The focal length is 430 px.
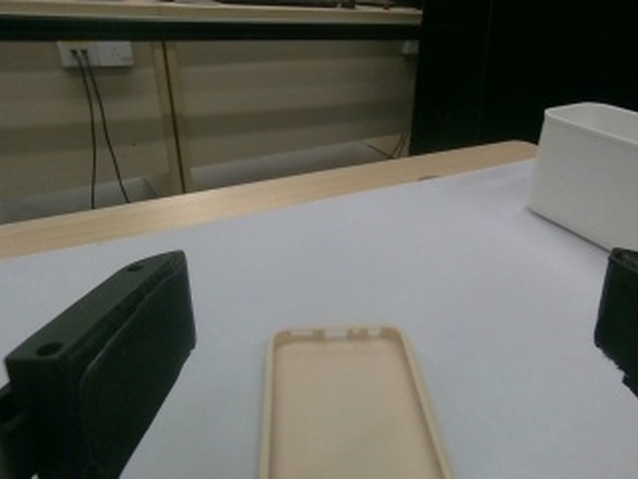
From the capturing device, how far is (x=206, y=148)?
149.4 centimetres

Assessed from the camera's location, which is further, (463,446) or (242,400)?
(242,400)

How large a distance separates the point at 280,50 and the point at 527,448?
1.462m

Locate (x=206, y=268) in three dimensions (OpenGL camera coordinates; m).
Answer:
(-0.079, -0.020, -0.313)

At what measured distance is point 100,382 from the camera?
6.3cm

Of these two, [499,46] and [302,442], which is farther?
[499,46]

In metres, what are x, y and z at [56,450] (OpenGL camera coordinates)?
(-0.035, -0.028, -0.060)

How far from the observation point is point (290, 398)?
222 millimetres

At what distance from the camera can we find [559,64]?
107.8 centimetres

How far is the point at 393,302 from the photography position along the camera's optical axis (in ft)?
0.944

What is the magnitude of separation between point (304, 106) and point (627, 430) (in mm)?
1516

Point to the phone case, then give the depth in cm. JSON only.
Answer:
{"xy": [351, 406], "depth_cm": 21.9}

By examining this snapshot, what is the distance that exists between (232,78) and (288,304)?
1293 mm

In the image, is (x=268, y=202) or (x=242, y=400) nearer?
(x=242, y=400)

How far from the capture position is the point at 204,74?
137.1cm

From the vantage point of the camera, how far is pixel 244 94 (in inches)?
57.68

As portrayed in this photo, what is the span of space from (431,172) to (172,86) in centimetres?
107.1

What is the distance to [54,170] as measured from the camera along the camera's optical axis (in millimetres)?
1281
